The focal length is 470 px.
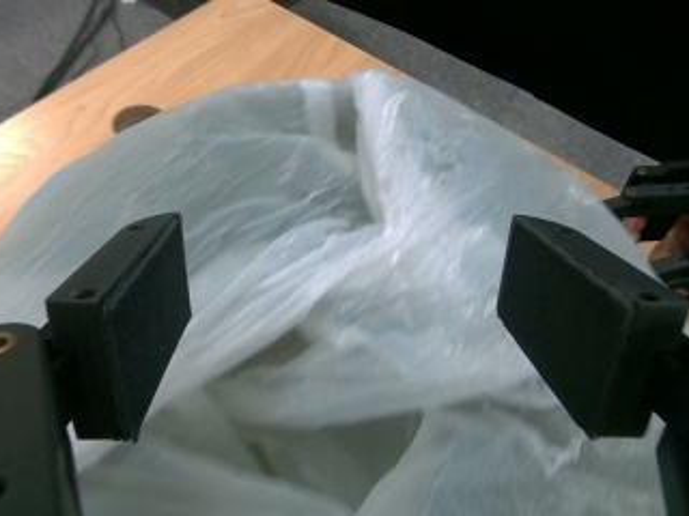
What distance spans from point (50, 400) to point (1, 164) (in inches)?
15.73

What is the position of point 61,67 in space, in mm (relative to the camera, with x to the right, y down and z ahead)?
(-812, -547, 1287)

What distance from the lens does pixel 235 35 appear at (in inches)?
19.96

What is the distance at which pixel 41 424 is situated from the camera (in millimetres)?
54

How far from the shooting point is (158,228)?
9.6 cm

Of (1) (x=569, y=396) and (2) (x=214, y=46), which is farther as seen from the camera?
(2) (x=214, y=46)

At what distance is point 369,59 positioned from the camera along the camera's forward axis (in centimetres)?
52.7

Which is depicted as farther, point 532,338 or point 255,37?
point 255,37

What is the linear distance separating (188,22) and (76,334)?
0.528 metres

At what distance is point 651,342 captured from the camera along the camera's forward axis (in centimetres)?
7.1

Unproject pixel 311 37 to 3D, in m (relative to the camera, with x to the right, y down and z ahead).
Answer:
(-0.039, -0.252, 0.530)

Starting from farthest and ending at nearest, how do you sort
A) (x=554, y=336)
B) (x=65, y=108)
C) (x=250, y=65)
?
(x=250, y=65)
(x=65, y=108)
(x=554, y=336)

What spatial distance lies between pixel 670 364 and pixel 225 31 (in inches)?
21.40

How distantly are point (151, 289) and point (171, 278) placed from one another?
1.1 cm

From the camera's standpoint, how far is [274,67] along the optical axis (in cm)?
49.0

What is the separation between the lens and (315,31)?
538 mm

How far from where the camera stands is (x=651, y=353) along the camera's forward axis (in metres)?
0.071
